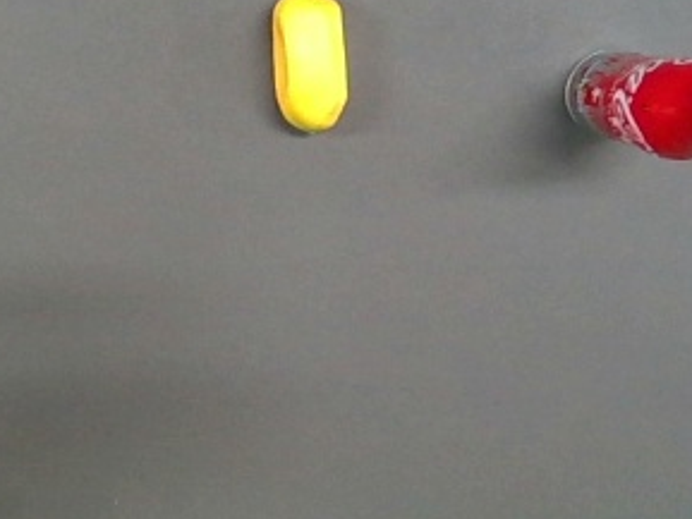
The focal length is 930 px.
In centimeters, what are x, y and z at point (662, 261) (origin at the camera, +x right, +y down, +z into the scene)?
(20.2, 0.1, 62.0)

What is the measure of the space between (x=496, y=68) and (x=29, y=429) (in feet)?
1.262

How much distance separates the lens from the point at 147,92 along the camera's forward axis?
558 millimetres

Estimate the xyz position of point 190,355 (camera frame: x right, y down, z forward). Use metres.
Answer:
(-0.103, 0.063, 0.604)

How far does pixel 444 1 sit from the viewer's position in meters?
0.563

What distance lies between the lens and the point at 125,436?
615mm

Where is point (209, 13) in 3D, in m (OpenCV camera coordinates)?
(-0.083, -0.149, 0.550)

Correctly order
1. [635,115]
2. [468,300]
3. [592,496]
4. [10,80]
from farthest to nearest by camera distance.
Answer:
[592,496]
[468,300]
[10,80]
[635,115]

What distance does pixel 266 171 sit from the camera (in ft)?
1.897

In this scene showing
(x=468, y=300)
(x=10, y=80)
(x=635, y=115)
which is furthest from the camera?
(x=468, y=300)

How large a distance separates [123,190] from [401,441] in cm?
25.1

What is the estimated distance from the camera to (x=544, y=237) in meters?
0.608

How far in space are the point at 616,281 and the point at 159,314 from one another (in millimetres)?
298

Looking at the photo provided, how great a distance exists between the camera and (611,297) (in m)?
0.623

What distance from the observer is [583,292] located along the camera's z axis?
0.620 metres

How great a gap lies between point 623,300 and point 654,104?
18.8cm

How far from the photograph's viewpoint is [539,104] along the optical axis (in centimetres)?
58.5

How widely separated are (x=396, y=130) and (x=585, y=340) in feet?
0.624

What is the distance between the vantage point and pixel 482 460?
644 millimetres

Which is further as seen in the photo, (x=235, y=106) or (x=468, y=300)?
(x=468, y=300)

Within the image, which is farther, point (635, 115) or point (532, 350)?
point (532, 350)

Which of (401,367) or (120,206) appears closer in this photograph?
(120,206)

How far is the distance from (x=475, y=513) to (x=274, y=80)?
0.328 meters
